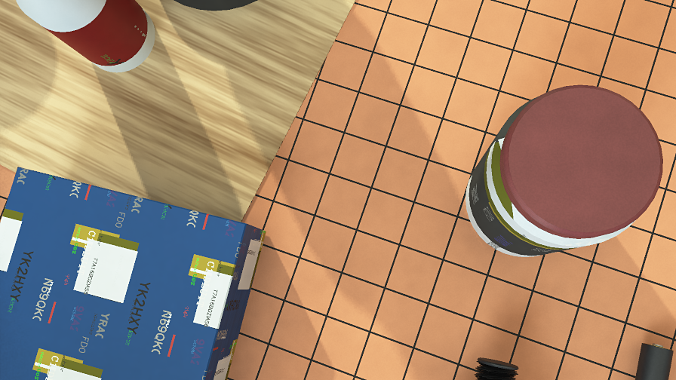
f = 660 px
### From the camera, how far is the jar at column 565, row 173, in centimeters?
Estimated at 29.6 cm.

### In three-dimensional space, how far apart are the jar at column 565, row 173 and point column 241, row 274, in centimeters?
~21.0 cm

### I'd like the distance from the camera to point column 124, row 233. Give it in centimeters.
That's 40.4 cm.

